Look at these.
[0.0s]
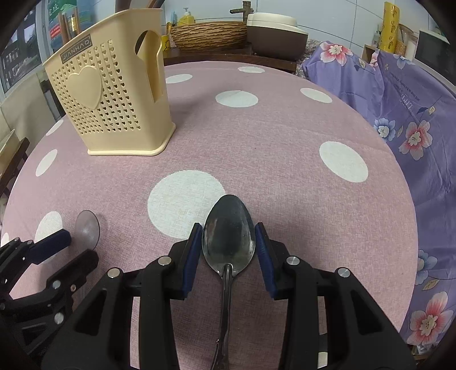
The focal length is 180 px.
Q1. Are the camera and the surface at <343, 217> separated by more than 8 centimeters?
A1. Yes.

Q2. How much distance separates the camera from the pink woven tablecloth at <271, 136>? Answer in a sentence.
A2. The camera is 19.9 centimeters from the pink woven tablecloth at <271, 136>.

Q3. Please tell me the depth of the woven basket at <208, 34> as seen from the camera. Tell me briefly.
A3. 50.3 centimeters.

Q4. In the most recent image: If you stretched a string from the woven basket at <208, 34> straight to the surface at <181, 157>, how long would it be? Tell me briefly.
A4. Estimated: 65.2 centimeters.

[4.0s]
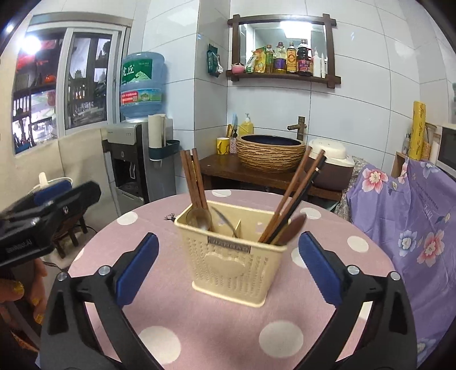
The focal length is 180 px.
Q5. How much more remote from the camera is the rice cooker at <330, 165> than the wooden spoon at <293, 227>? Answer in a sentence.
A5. Depth difference is 44.4 centimeters.

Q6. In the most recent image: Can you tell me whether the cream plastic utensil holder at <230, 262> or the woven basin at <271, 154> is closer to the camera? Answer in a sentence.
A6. The nearer one is the cream plastic utensil holder.

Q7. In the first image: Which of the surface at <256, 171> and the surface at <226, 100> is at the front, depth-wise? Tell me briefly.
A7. Looks like the surface at <256, 171>.

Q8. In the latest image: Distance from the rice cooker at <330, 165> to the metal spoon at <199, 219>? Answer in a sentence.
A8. That's roughly 57.9 centimeters.

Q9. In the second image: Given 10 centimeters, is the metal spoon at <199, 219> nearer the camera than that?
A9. No.

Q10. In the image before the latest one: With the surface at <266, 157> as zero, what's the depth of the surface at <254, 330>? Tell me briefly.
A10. Looks like -9.4 centimeters.

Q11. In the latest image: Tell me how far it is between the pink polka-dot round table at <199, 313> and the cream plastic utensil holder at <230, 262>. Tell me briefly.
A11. Somewhere around 12.5 centimeters.

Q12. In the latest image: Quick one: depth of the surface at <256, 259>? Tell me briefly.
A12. 19.0 centimeters or so.

